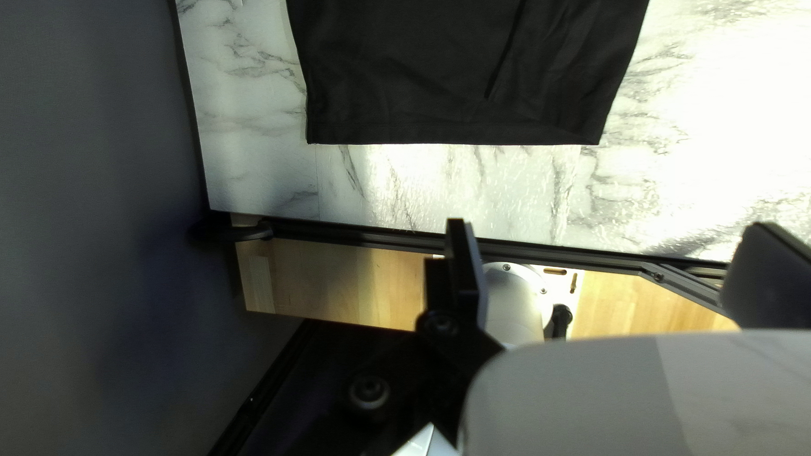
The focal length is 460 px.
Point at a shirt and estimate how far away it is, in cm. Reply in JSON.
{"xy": [456, 80], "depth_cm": 49.3}
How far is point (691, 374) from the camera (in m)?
0.07
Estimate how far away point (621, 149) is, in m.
0.49
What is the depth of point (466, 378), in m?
0.09
